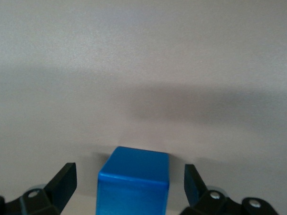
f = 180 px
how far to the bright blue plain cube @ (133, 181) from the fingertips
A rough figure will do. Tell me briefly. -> Right now, the bright blue plain cube @ (133, 181) is 0.04 m from the gripper tips.
